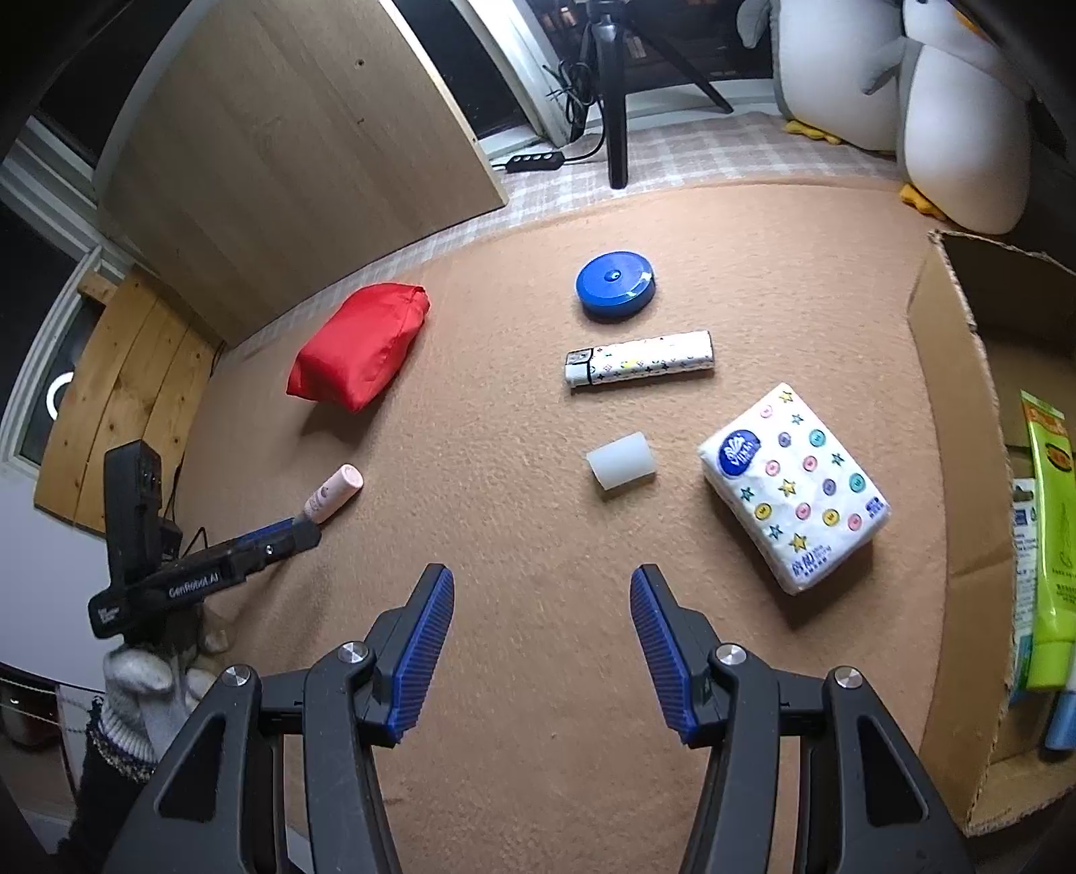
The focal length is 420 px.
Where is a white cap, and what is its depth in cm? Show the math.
Pixel: (620, 459)
Endpoints: (594, 473), (650, 450)
Apparent span = √((650 − 594)² + (473 − 450)²) = 61 px
Physical span ≈ 2.9 cm
Depth = focal length × physical span ÷ apparent span = 420 × 2.9 ÷ 61 = 20.0 cm
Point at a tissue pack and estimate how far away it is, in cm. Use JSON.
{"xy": [792, 484], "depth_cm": 14.2}
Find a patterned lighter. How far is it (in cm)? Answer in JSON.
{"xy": [639, 358], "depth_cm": 21.1}
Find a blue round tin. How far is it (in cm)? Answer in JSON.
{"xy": [614, 284], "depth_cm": 23.3}
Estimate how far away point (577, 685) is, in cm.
17.7
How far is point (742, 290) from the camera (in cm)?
21.0
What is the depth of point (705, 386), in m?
0.20
